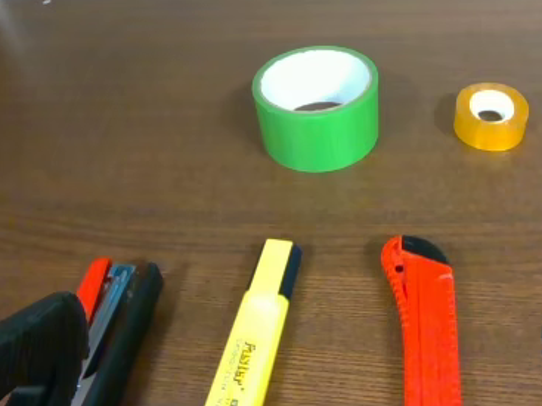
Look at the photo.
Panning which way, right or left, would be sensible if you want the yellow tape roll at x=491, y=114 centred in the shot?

Right

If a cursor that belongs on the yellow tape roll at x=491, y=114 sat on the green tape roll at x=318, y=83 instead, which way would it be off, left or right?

Left

